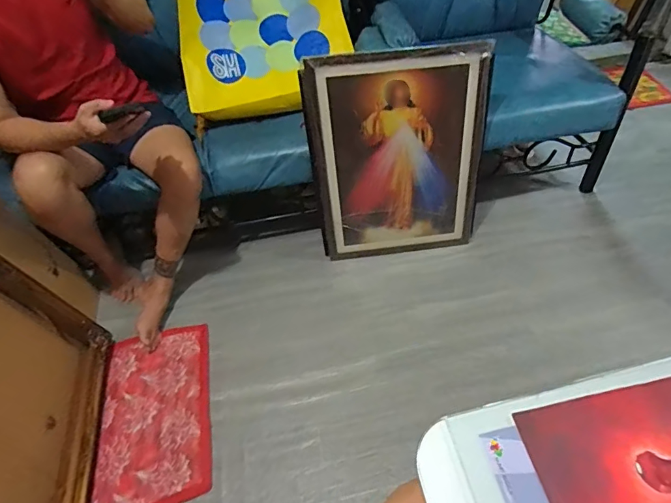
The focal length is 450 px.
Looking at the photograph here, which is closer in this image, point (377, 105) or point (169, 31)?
point (377, 105)

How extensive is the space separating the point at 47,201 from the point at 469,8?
143.2cm

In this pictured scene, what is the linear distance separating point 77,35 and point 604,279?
163.4 cm

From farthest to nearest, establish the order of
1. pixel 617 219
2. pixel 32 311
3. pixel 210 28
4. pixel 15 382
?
pixel 617 219, pixel 210 28, pixel 32 311, pixel 15 382

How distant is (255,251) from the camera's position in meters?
1.51

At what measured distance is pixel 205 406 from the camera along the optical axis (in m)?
1.19

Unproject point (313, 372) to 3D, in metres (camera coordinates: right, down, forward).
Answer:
(-0.055, 0.327, 1.215)

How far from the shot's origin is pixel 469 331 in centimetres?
130.9

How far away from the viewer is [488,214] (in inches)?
60.49

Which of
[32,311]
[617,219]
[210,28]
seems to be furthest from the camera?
[617,219]

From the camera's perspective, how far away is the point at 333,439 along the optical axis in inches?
42.86

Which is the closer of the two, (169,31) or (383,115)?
(383,115)

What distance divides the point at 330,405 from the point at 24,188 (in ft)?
2.79

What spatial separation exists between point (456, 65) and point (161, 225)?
888mm

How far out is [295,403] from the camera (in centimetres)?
116.6

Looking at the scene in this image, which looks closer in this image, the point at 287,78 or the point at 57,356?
the point at 57,356

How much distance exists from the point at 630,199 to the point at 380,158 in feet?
3.25

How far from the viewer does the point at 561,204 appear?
154.7 centimetres

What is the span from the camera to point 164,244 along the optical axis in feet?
4.15

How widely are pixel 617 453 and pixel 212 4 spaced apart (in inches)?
58.40

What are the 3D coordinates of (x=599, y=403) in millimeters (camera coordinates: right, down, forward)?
(268, 154, 432)

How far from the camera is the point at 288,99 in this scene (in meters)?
1.35

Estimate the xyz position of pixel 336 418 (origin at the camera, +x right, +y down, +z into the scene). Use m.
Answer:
(0.006, 0.419, 1.122)
